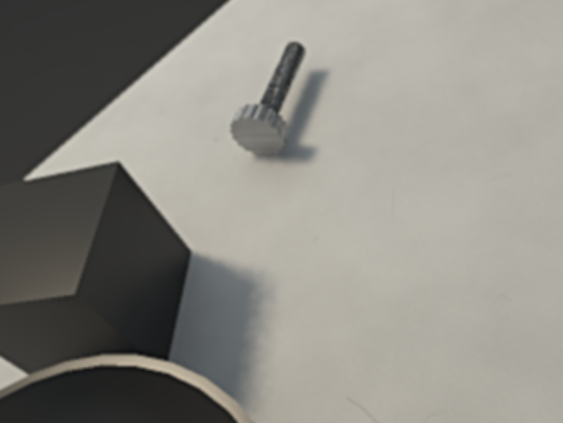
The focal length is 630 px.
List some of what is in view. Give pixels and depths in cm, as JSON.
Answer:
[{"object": "bolt", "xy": [263, 121], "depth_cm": 26.0}, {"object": "block", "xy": [69, 272], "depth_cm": 19.2}]

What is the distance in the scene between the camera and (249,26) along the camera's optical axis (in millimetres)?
351

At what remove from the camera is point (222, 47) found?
1.138 feet

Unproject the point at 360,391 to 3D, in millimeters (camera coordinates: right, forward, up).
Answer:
(25, 191, -56)

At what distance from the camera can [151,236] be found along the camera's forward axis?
23.0 centimetres

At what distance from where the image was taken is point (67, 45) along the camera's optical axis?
78.35 inches

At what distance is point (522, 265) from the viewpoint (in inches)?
7.82

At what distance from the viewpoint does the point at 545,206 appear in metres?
0.210

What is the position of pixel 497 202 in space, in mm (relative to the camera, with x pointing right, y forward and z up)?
(76, 218, 3)

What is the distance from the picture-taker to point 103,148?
1.072 ft

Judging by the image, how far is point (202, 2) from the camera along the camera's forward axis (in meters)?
1.860
